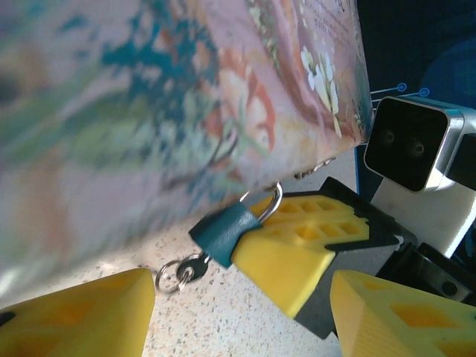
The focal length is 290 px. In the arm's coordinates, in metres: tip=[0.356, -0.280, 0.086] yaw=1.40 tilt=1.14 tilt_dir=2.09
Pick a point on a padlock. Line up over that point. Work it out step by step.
Padlock: at (223, 232)
Where the gripper would land: (106, 265)
Offset right in the picture ≈ 0.012 m
Offset up in the picture ≈ 0.015 m
Picture right, in the arm's axes = (cos(yaw), sin(yaw)) = (cos(1.40), sin(1.40)) = (0.170, 0.985)
Picture up, in the arm's axes = (-sin(yaw), cos(yaw)) = (-0.985, 0.170)
Move = offset right × picture right + offset up × picture up = 0.012 × (0.170, 0.985) + 0.015 × (-0.985, 0.170) = (-0.013, 0.014) m
Target = tip + move = (0.356, -0.280) + (-0.013, 0.014) = (0.343, -0.266) m
Distance to move = √((-0.013)² + 0.014²) = 0.019 m
Lined up before the move (within 0.02 m)? 0.019 < 0.02, so yes
